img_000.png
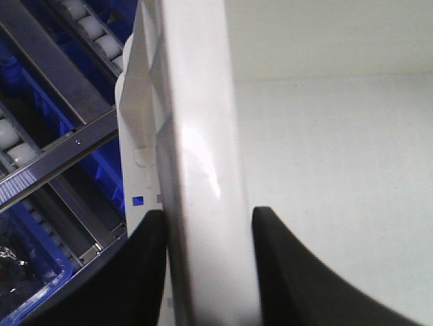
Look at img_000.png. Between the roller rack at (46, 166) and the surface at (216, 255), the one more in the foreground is the surface at (216, 255).
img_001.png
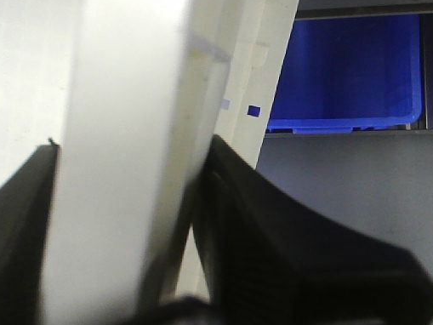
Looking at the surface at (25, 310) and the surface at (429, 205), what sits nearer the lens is the surface at (25, 310).
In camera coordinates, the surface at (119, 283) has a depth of 78 mm.
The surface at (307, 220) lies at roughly 79 mm from the camera.
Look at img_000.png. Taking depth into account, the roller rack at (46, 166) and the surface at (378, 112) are 348 mm apart.
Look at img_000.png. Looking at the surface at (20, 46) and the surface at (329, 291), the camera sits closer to the surface at (329, 291).
